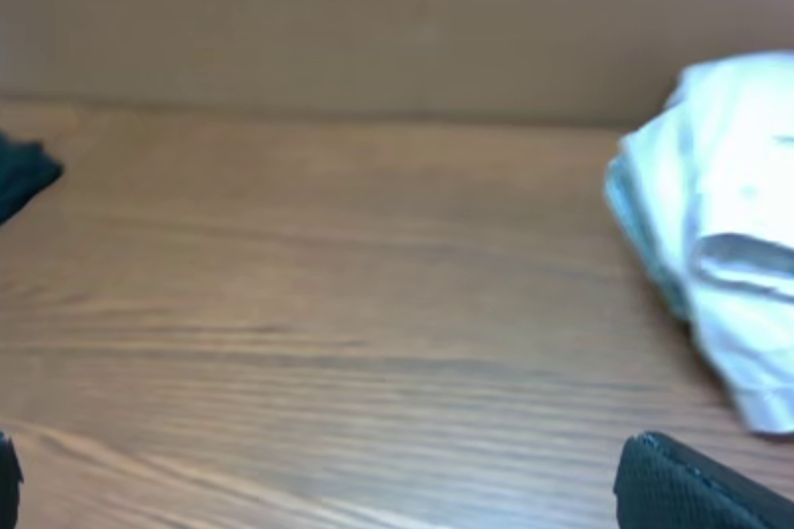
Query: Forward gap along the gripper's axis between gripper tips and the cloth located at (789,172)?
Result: The cloth located at (789,172) lies ahead of the gripper tips, along the gripper axis, by 30.6 cm.
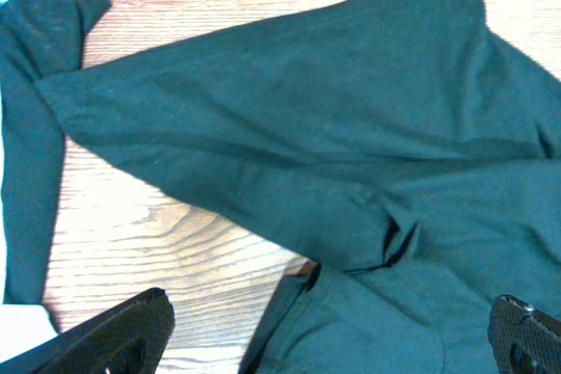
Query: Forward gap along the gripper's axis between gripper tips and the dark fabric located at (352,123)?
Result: The dark fabric located at (352,123) lies ahead of the gripper tips, along the gripper axis, by 23.0 cm.
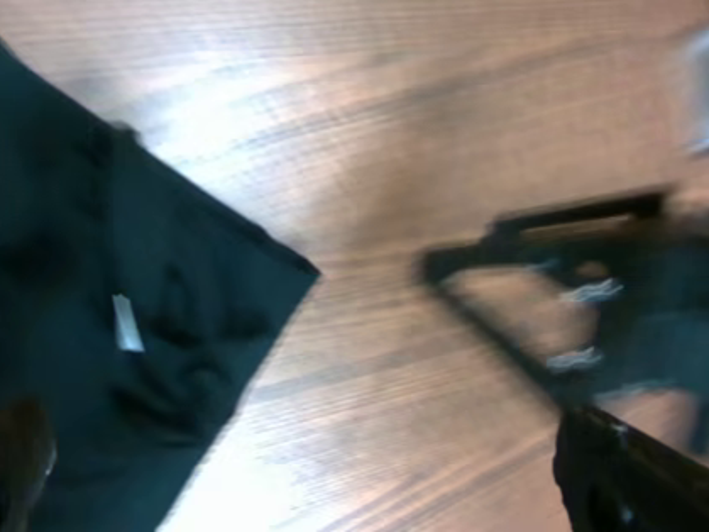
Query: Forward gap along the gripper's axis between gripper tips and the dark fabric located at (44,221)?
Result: The dark fabric lies ahead of the gripper tips, along the gripper axis, by 19.1 cm.
